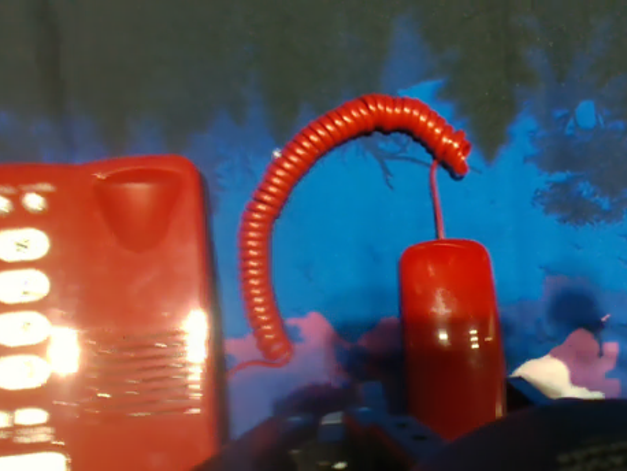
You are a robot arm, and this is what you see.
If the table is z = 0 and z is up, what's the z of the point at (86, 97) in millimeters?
0 millimeters
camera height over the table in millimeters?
317 millimeters
